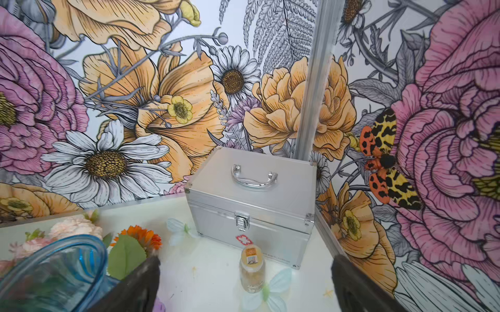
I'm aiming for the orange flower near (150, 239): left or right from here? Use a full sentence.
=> Aligning the TCP with the orange flower near (150, 239) requires a shift to the left.
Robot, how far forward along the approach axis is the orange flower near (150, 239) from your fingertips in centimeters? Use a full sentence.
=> Only counting the approach direction, the orange flower near (150, 239) is forward of the fingertip plane by 21.2 cm.
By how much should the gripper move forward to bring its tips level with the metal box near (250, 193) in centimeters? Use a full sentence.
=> Looking down the gripper's axis, the fingertips are behind the metal box by 21.3 cm.
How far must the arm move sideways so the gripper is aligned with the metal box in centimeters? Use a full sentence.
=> The side-to-side move that centers the gripper on the metal box is 0.8 cm right.
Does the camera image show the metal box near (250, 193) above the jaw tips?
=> Yes.
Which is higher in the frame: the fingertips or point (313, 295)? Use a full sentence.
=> The fingertips are higher in the frame.
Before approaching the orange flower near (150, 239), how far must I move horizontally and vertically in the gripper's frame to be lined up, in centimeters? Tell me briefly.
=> Move 21.4 cm left and 22.7 cm down.
